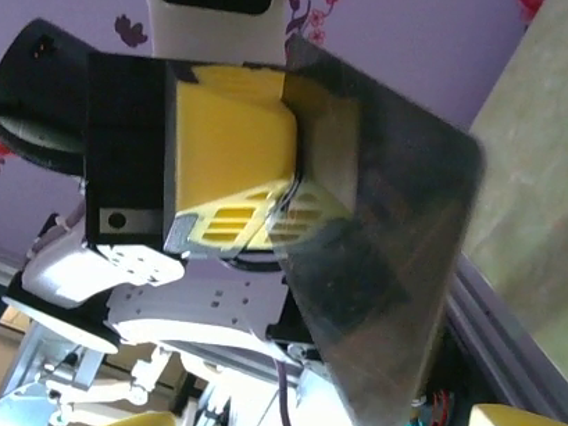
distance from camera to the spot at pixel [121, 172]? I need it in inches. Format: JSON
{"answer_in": 7.3}
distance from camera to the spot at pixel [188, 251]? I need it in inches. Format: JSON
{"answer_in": 6.7}
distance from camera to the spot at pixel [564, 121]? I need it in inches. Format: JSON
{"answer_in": 17.6}
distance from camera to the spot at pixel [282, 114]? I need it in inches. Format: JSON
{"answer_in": 5.0}
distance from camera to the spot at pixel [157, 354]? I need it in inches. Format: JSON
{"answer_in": 48.2}
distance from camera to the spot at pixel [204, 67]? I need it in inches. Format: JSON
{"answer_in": 6.3}
